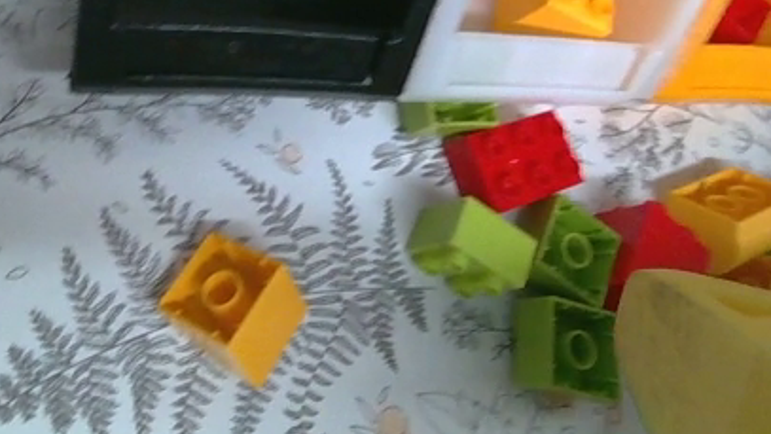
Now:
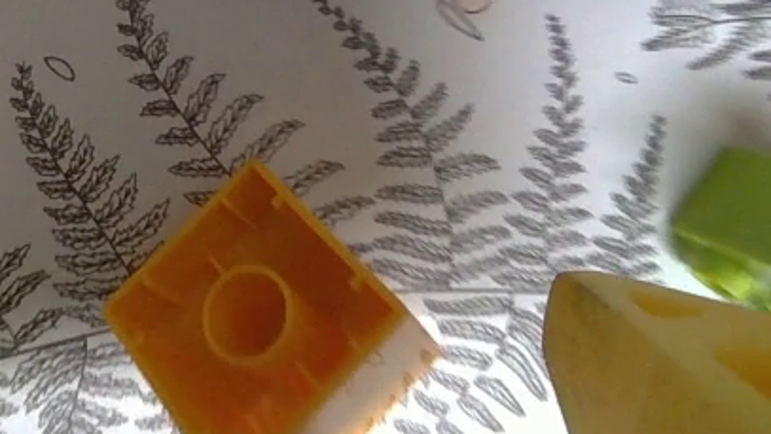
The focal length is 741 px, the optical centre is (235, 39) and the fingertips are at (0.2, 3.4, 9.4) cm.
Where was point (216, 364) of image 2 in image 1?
[209, 311]
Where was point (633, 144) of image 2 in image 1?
[379, 214]
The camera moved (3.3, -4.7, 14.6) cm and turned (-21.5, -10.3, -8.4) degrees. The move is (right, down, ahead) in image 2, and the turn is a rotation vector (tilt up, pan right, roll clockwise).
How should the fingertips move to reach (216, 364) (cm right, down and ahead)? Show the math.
In image 1: (209, 311)
Lens distortion: small
With the camera's turn undone = (209, 311) rotated by (21.5, 10.3, 8.4) degrees = (324, 26)
Shift in y = 26 - 364 = -338 px
Pixels from centre = 26 - 39 = -13 px
Depth = (focal length × move down - pixels from centre × move ahead) / shift = (741 × (-4.7) - (-13) × 14.6) / (-338) = (-3482.7 - (-189.8)) / (-338) = -3292.9 / (-338) = 9.7 cm
Right of the camera = (x - centre x) × depth / focal length = (216 - 235) × 9.7 / 741 = -0.2 cm
Down from the camera = (y - centre y) × depth / focal length = (364 - 39) × 9.7 / 741 = 4.3 cm
From the fingertips = (right, down, depth) - fingertips = (-0.2, 4.3, 9.7) - (0.2, 3.4, 9.4) = (-0.4, 0.9, 0.3) cm
Between the fingers? yes
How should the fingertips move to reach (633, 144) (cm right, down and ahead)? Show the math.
In image 1: (379, 214)
Lens distortion: small
With the camera's turn undone = (379, 214) rotated by (21.5, 10.3, 8.4) degrees = (512, -36)
Shift in y = -36 - 144 = -180 px
Pixels from centre = -36 - 39 = -75 px
Depth = (focal length × move down - pixels from centre × move ahead) / shift = (741 × (-4.7) - (-75) × 14.6) / (-180) = (-3482.7 - (-1095)) / (-180) = -2387.7 / (-180) = 13.3 cm
Right of the camera = (x - centre x) × depth / focal length = (633 - 235) × 13.3 / 741 = 7.1 cm
Down from the camera = (y - centre y) × depth / focal length = (144 - 39) × 13.3 / 741 = 1.9 cm
From the fingertips = (right, down, depth) - fingertips = (7.1, 1.9, 13.3) - (0.2, 3.4, 9.4) = (6.9, -1.5, 3.9) cm
Between the fingers? no
